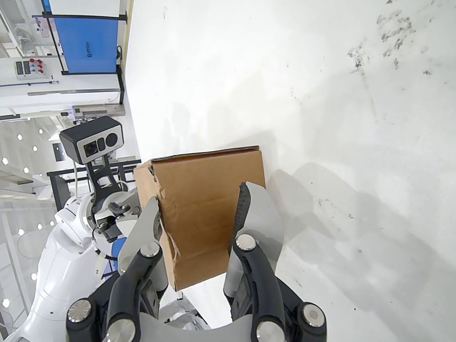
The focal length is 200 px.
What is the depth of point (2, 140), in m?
4.289
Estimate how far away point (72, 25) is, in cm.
264.0
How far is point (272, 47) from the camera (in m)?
0.113
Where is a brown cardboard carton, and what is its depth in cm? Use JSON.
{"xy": [196, 188], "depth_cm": 12.3}
